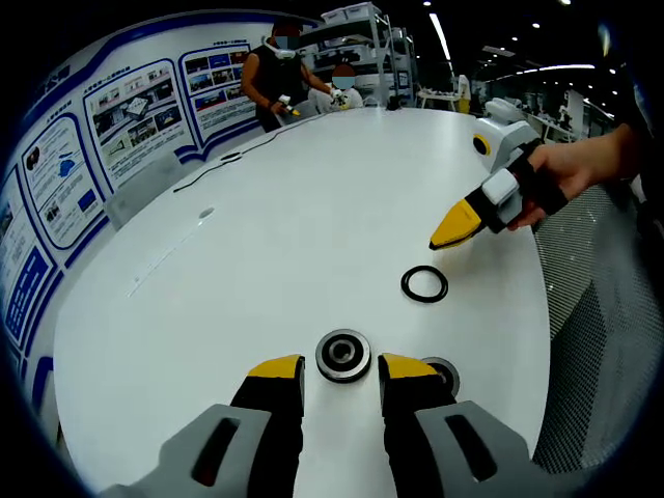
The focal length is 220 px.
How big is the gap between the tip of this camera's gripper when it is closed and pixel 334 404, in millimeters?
60

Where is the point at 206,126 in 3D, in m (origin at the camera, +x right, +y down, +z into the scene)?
(-1.321, -1.301, 1.654)

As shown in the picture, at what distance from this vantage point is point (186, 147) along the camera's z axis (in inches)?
61.35

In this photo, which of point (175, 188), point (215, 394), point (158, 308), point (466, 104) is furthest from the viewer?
point (466, 104)

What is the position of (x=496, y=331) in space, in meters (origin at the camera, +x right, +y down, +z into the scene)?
(0.145, 0.070, 0.154)

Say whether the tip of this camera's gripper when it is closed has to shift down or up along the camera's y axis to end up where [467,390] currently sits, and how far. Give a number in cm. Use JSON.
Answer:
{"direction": "down", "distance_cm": 4.8}

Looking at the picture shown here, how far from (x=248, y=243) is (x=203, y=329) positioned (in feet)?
0.475

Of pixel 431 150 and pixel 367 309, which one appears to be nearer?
pixel 367 309

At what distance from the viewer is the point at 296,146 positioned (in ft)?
2.260

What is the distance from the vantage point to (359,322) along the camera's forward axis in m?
0.191

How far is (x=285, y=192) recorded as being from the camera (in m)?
0.411

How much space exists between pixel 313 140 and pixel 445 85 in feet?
18.658

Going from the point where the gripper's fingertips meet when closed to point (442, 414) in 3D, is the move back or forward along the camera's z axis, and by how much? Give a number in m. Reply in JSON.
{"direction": "back", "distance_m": 0.064}

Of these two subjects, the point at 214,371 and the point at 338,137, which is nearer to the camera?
the point at 214,371

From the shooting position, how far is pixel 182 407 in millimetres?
135

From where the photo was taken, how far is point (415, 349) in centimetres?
16.3

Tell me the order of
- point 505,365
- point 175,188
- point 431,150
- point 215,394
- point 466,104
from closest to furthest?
point 505,365, point 215,394, point 431,150, point 175,188, point 466,104

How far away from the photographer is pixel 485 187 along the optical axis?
0.152 meters

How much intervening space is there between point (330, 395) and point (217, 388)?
0.107 m

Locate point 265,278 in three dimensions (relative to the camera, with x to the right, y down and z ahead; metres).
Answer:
(-0.086, 0.028, 0.249)

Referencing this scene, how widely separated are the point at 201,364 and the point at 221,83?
2.573 metres

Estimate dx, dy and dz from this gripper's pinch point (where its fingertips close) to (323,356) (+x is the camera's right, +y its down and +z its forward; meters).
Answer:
(-0.014, 0.018, 0.038)

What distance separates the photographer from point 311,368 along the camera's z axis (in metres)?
0.164

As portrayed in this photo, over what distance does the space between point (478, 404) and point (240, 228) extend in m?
0.388

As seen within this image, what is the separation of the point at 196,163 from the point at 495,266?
240.0 cm

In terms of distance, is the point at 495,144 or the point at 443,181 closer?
the point at 495,144

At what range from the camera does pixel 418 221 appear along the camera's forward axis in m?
0.283
